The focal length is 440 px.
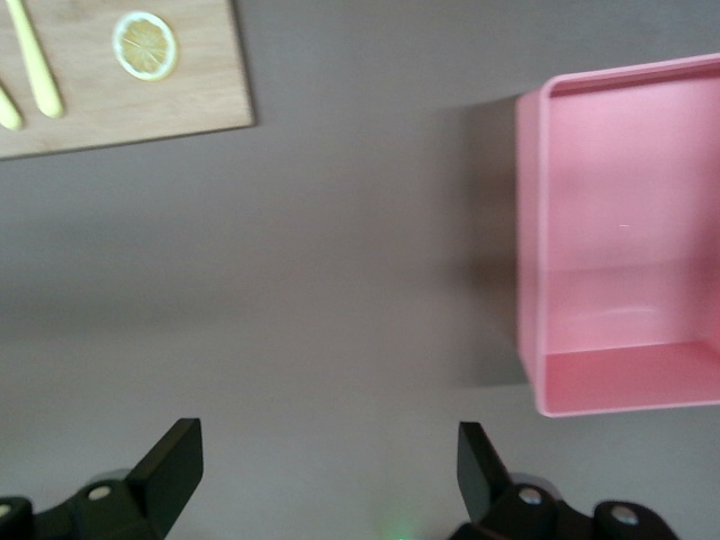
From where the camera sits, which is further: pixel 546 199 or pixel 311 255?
pixel 311 255

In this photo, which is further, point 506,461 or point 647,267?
point 506,461

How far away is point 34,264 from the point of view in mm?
514

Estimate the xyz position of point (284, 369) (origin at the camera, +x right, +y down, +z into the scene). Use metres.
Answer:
(-0.100, 0.124, 0.551)

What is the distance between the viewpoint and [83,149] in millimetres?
461

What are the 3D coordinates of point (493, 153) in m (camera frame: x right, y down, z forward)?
(0.136, -0.123, 0.452)

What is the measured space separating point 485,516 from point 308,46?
43.5 cm

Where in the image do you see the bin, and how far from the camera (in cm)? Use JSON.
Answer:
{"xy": [630, 225], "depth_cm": 47.1}

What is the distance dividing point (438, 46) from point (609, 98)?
0.584ft

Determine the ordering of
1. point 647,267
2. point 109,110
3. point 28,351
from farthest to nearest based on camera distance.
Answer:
point 28,351, point 647,267, point 109,110

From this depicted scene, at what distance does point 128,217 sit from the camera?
0.490 meters

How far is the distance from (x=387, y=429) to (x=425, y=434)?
5.2 centimetres

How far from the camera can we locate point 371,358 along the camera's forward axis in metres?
0.541

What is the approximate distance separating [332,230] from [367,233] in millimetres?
39

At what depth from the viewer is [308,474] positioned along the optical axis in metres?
0.609

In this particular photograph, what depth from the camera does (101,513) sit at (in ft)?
0.319

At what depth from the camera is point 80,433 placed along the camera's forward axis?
0.601 metres

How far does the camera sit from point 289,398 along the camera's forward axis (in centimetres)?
56.6
